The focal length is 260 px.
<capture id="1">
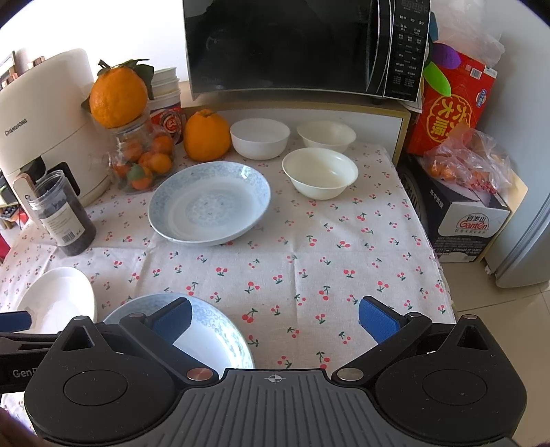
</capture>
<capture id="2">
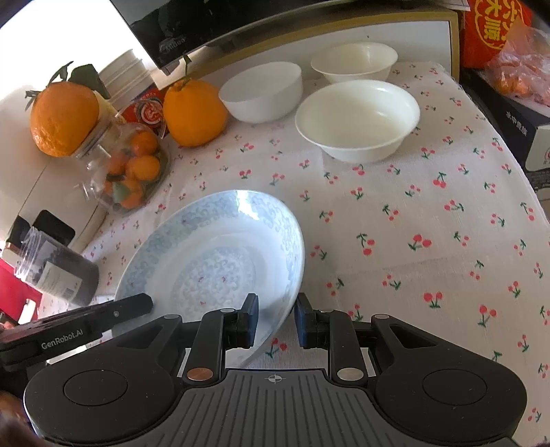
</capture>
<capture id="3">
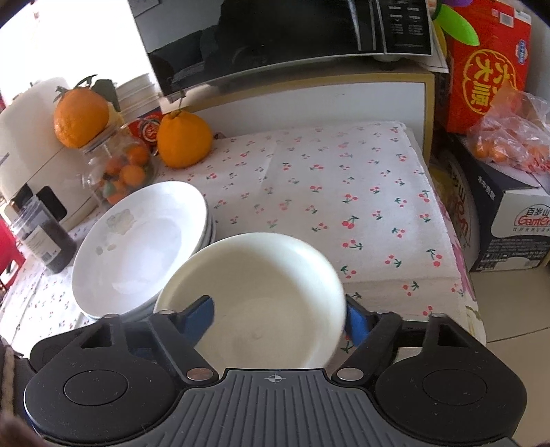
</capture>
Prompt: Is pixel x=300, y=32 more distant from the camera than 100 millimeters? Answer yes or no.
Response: yes

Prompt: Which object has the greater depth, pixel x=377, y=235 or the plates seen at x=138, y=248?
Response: the plates seen at x=138, y=248

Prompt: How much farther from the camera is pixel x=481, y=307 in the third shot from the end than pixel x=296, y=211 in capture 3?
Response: 298 millimeters

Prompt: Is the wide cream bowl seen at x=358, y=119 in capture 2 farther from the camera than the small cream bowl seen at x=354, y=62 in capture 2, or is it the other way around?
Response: the small cream bowl

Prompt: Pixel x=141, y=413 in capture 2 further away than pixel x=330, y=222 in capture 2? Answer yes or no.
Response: no

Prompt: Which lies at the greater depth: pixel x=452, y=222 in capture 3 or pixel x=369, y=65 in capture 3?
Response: pixel x=452, y=222 in capture 3

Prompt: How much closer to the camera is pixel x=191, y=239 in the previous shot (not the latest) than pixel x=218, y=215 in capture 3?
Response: 94 millimeters

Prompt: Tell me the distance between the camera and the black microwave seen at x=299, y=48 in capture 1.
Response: about 362 millimeters

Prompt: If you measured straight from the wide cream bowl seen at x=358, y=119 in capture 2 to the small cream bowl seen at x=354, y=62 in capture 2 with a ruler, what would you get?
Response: about 128 millimeters

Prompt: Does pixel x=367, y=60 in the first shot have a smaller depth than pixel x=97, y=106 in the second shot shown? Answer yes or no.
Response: no

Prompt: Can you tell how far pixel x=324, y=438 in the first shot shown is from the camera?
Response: about 37 millimeters

